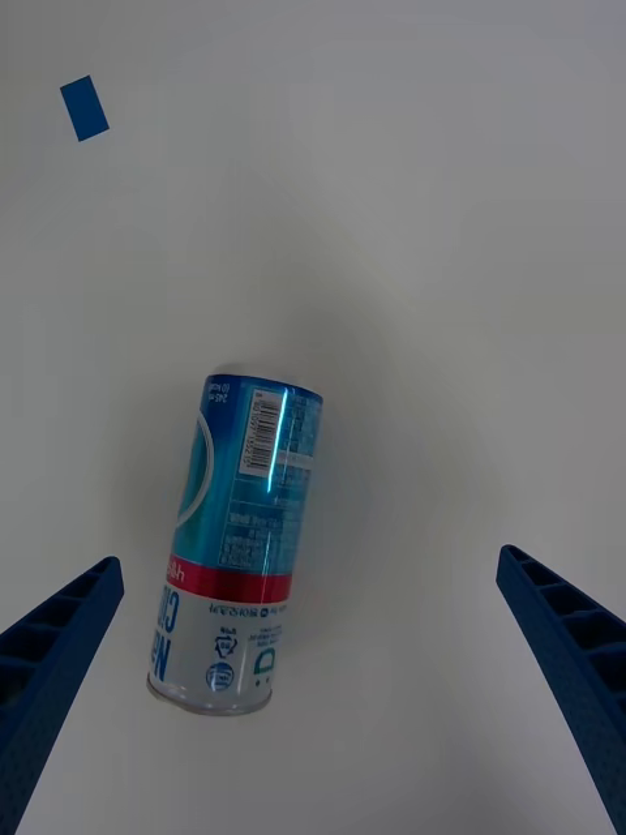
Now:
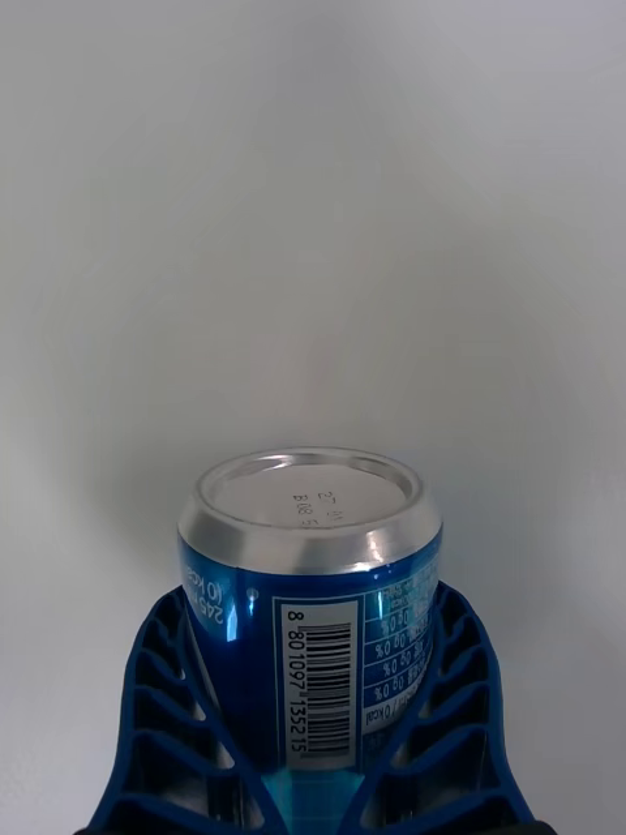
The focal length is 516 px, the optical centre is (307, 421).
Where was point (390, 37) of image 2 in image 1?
[352, 217]
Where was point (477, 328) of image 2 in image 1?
[370, 347]
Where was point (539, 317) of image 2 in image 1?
[399, 347]
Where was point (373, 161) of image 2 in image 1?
[335, 264]
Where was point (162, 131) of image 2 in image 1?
[237, 228]
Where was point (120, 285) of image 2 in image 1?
[194, 292]
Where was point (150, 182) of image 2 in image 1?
[225, 249]
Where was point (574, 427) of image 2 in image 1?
[410, 403]
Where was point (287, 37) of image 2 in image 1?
[306, 205]
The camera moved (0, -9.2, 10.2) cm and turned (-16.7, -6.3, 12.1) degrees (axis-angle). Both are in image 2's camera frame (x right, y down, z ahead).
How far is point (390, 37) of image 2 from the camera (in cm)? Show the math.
In image 1: (352, 217)
Lens distortion: too large to triangulate
Depth by eye ≈ 11.8 cm
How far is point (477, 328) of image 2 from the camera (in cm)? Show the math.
In image 1: (370, 347)
Lens distortion: small
With the camera's turn undone = (370, 347) rotated by (16.7, 6.3, -12.1) degrees = (401, 160)
Parallax in y = 160 - 328 = -168 px
Pixels from centre = 160 - 421 = -261 px
Depth = (focal length × move down - pixels from centre × move ahead) / parallax = (516 × (-9.2) - (-261) × 10.2) / (-168) = (-4747.2 - (-2662.2)) / (-168) = -2085 / (-168) = 12.4 cm
